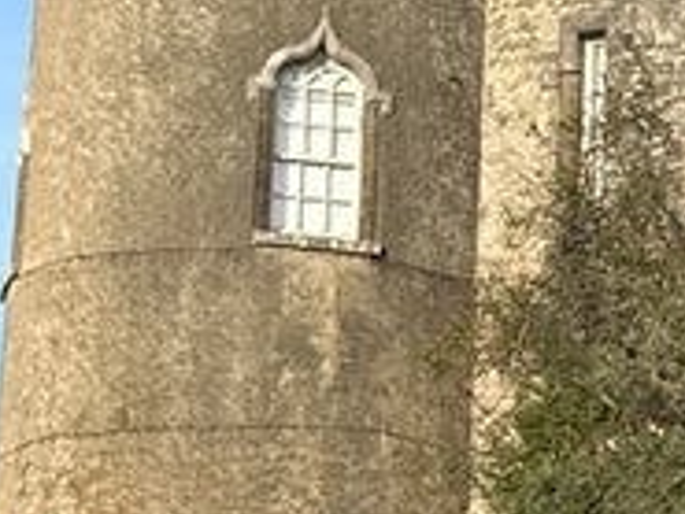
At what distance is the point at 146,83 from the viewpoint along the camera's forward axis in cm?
2300

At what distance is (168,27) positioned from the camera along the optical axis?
2302cm

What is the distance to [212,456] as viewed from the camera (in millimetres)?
22284

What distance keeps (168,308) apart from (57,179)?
4.51 feet

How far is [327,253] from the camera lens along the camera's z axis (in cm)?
2270

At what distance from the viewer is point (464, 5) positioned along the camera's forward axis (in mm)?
23614

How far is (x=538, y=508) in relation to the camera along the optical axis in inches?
843

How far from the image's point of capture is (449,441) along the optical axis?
893 inches

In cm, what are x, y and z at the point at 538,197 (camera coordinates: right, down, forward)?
(132, -40, 2280)

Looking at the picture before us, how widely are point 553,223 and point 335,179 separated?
1.61m

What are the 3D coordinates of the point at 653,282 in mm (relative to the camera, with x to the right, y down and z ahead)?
(1991, 166, 21647)

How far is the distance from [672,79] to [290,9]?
2.67m

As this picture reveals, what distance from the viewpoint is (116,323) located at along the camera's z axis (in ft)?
74.4

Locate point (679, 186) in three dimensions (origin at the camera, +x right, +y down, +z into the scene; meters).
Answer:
(2.20, -0.46, 22.08)

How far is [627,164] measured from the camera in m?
22.2

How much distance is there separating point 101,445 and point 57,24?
122 inches

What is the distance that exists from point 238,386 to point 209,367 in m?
0.24

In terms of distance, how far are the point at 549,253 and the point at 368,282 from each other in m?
1.27
